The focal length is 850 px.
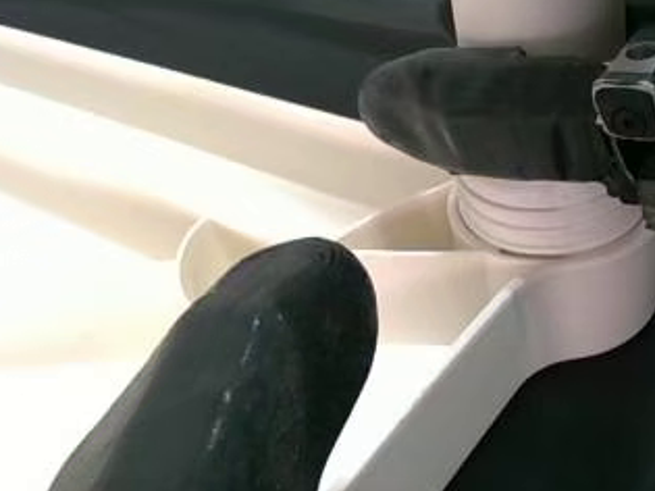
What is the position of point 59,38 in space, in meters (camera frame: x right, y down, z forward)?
(-0.110, -0.087, 0.374)

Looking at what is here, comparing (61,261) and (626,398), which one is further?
(61,261)

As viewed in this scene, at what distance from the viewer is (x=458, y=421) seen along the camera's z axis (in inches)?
6.69

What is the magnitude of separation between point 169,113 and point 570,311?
15.0cm

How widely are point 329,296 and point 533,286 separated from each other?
0.324 ft

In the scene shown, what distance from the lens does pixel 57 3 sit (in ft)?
1.343

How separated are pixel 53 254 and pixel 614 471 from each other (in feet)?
0.563

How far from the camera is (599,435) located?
0.568 ft

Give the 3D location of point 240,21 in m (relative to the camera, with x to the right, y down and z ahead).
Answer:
(-0.035, -0.093, 0.361)

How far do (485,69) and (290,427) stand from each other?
0.104 metres

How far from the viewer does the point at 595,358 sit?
190mm

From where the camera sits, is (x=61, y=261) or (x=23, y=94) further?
(x=23, y=94)

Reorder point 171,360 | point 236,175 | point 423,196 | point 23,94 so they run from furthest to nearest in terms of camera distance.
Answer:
point 23,94
point 236,175
point 423,196
point 171,360

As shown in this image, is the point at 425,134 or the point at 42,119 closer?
the point at 425,134

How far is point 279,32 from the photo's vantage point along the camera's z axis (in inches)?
13.74

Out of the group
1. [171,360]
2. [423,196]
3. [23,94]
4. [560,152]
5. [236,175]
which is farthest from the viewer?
[23,94]

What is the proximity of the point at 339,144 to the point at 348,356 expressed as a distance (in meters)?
0.141

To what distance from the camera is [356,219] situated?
23.3 centimetres

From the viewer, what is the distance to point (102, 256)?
0.257 m

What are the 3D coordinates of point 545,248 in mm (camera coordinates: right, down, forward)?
(47, 1, 179)

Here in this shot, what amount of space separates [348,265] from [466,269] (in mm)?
93

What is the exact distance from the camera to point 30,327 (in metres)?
0.232

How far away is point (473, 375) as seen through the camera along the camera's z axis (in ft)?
0.557
